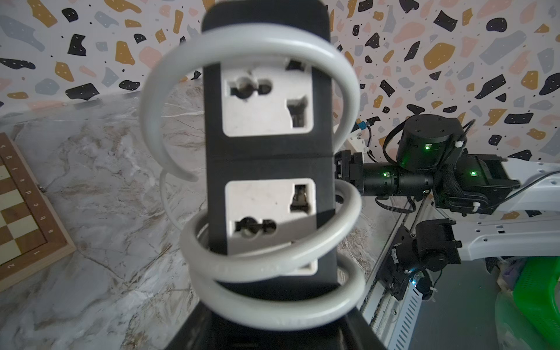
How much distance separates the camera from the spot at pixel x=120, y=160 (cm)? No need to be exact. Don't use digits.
Forty-one centimetres.
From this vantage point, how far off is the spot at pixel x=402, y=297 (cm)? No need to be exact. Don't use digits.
Forty-five centimetres.
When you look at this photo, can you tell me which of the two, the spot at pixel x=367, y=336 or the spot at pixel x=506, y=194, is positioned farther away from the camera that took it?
The spot at pixel x=506, y=194.
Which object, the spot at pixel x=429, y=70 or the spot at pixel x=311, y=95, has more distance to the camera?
The spot at pixel x=429, y=70.
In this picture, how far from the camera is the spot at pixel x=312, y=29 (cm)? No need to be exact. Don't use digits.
Seven centimetres.
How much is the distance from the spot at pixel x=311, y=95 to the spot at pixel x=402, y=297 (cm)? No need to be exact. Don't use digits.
Fifty-five centimetres.
